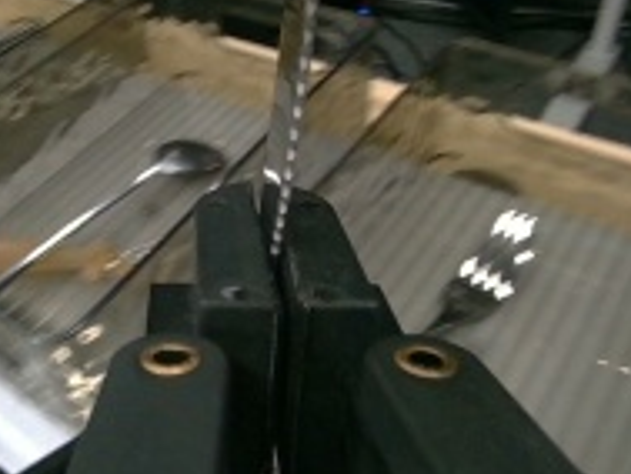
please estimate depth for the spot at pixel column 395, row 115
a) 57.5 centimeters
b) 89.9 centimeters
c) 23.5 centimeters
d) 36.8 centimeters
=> d) 36.8 centimeters
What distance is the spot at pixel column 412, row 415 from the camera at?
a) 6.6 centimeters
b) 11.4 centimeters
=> a) 6.6 centimeters
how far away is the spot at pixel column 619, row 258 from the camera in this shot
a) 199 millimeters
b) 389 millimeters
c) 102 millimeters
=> b) 389 millimeters
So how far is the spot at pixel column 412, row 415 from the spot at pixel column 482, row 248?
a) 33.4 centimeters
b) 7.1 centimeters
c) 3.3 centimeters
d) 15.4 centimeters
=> a) 33.4 centimeters
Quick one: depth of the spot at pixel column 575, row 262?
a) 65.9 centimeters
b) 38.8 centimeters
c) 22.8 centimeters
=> b) 38.8 centimeters
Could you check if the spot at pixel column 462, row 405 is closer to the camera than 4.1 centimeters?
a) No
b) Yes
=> a) No
